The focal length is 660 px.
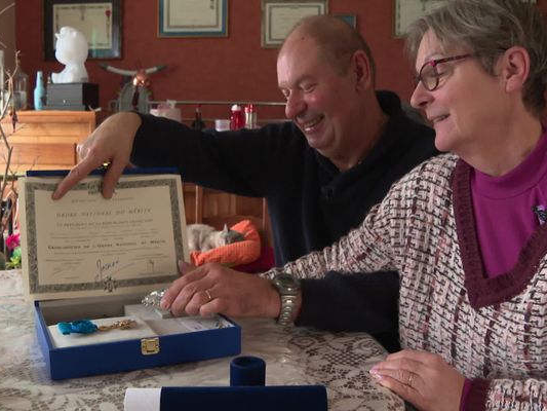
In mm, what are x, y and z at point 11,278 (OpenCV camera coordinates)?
(-546, 153, 1375)

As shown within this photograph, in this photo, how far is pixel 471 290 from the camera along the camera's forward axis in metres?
1.00

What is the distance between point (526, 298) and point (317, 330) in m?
0.33

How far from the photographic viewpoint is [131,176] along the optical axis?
1.09 m

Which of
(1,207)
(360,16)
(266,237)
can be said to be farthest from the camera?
(360,16)

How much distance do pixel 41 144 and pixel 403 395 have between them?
274 cm

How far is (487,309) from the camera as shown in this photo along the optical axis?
0.98 meters

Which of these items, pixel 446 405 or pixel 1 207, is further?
pixel 1 207

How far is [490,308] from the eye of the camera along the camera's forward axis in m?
0.97

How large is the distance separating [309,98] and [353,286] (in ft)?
1.79

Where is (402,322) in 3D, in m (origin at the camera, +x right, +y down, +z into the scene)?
(0.23, 0.20, 1.14)

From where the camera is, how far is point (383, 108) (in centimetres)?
160

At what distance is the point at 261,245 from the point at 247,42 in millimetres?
1666

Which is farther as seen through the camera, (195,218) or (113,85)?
(113,85)

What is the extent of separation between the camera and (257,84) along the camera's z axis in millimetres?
3816

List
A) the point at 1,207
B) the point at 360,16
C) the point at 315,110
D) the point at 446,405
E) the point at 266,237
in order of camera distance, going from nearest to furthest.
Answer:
the point at 446,405 → the point at 315,110 → the point at 1,207 → the point at 266,237 → the point at 360,16

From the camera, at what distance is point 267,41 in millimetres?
3780

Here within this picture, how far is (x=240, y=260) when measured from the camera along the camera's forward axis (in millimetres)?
2417

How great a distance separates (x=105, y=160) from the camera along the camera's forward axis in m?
1.13

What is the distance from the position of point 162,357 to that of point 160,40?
10.6 ft

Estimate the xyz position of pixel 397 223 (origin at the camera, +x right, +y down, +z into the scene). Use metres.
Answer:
(0.22, 0.03, 1.15)

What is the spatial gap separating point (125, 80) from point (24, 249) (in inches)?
117
